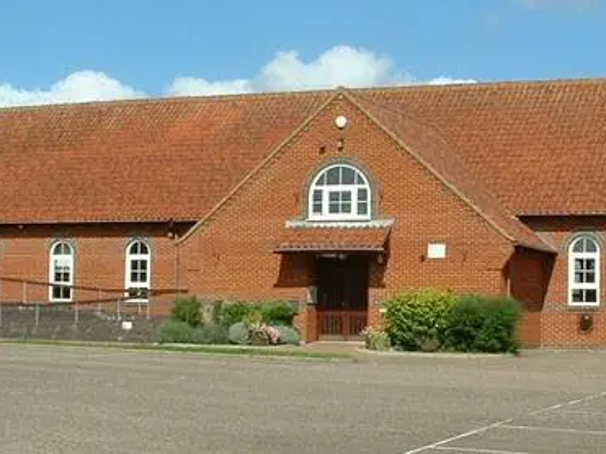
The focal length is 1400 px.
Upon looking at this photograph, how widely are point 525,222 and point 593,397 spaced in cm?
1770

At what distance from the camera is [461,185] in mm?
36669

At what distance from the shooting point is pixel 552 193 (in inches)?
1501

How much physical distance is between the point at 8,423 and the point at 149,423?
4.94 feet

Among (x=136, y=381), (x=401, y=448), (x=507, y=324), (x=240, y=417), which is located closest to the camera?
(x=401, y=448)

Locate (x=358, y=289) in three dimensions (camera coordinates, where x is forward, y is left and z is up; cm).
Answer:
(3815, -151, -171)

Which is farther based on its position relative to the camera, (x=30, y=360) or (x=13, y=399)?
(x=30, y=360)

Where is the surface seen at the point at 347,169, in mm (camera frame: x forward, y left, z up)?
(36984, -1160, 1527)

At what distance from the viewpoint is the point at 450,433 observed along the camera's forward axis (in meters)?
15.3

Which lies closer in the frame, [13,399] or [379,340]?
[13,399]

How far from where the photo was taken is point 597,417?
57.7ft

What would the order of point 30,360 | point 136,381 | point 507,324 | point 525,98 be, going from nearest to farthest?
point 136,381
point 30,360
point 507,324
point 525,98

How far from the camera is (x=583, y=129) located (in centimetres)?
4011

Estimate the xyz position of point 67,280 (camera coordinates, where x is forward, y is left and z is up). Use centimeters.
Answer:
(4374, 720, -163)

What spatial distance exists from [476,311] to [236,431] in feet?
57.6

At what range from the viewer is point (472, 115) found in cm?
4242

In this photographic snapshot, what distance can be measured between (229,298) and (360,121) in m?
5.89

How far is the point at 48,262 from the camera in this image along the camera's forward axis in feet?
144

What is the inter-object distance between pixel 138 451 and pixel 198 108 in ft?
110

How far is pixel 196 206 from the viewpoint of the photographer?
41.6m

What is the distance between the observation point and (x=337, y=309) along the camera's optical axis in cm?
3816

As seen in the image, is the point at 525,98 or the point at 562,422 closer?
the point at 562,422

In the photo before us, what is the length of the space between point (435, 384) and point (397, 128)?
1512cm
